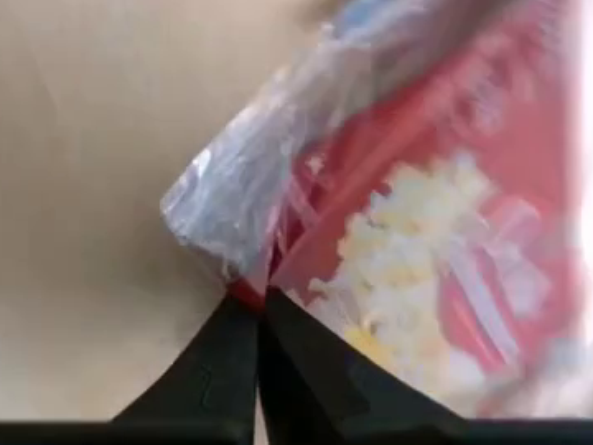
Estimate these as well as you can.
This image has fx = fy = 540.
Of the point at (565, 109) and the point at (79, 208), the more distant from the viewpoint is the point at (565, 109).
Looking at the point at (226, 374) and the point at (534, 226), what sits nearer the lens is the point at (226, 374).
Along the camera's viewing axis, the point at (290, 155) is one hundred eleven millimetres out.
